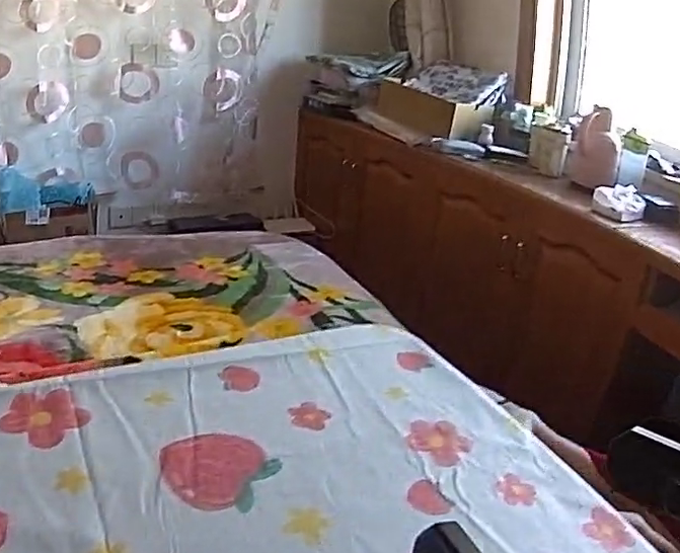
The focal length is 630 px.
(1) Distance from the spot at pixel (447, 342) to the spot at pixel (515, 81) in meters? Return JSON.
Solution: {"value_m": 0.91}
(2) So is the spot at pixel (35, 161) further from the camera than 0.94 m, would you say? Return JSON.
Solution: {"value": true}
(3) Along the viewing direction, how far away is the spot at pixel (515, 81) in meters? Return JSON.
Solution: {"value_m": 2.01}
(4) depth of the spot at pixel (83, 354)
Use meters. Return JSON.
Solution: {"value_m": 0.96}
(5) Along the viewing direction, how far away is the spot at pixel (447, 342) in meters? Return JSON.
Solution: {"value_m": 1.87}
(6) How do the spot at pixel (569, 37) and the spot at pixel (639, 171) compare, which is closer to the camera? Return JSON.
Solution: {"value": "spot at pixel (639, 171)"}
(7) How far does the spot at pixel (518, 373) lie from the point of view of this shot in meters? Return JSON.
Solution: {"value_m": 1.65}
